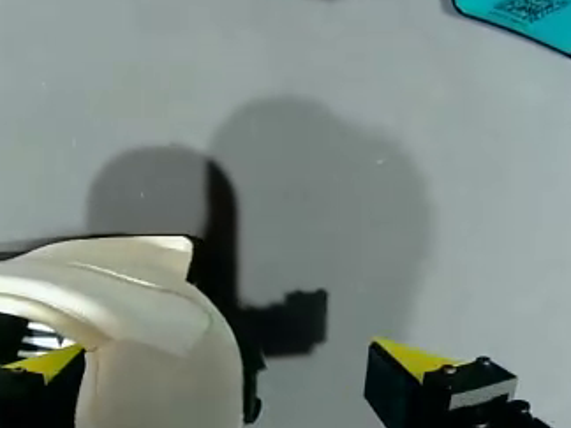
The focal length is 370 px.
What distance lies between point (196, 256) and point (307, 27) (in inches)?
5.19

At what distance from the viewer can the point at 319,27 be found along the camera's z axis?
7.21 inches

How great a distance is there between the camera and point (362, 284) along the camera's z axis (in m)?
0.188

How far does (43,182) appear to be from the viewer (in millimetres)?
154

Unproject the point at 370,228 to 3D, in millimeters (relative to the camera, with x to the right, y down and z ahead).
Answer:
(44, 7, 189)

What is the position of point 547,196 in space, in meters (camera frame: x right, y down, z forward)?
(0.189, -0.012, 0.220)

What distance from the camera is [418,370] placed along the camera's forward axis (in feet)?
0.270

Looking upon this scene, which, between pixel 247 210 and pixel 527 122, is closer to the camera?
pixel 247 210

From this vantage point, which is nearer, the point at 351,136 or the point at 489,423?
the point at 489,423

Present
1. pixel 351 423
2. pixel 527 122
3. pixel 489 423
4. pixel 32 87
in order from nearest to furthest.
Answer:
pixel 489 423 → pixel 32 87 → pixel 351 423 → pixel 527 122

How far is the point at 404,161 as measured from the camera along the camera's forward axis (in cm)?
19.3

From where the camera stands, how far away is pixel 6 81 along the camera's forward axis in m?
0.147

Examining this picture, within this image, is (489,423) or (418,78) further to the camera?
(418,78)

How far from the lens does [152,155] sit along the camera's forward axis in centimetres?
16.6

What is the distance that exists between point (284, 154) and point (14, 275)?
5.11 inches

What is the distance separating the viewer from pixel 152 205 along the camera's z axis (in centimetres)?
16.6

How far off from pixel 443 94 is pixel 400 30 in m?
0.044

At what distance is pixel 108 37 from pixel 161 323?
150 millimetres

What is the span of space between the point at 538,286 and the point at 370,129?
6.63 inches

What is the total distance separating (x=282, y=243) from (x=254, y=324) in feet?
0.138

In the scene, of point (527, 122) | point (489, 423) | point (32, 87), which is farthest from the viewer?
point (527, 122)

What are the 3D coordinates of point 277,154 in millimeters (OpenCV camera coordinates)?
(-4, -29, 178)

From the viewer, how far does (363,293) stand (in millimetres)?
188
